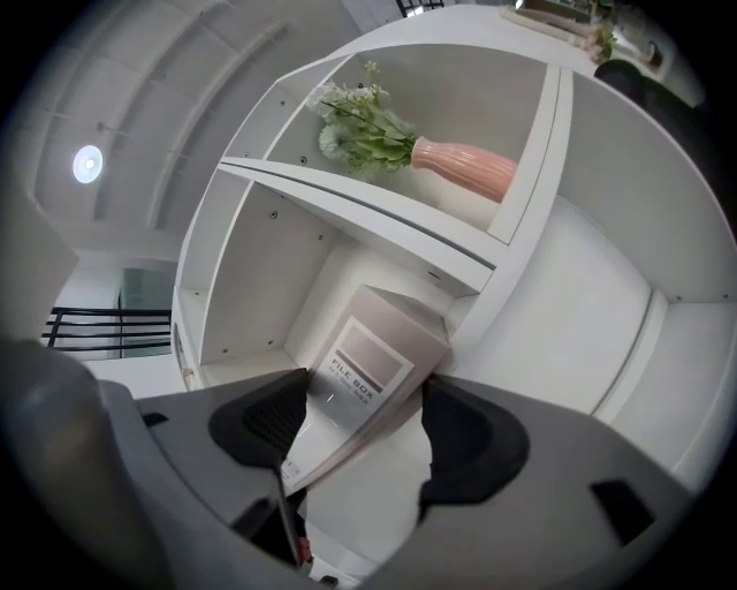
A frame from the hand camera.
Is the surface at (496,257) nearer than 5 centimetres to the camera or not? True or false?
false
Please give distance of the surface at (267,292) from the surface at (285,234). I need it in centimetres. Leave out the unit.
13.4
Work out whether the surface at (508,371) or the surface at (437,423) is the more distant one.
surface at (508,371)
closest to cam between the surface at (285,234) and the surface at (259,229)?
surface at (259,229)
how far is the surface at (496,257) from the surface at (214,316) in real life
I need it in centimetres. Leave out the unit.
41.8
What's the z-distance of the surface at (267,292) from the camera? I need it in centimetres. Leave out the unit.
35.3
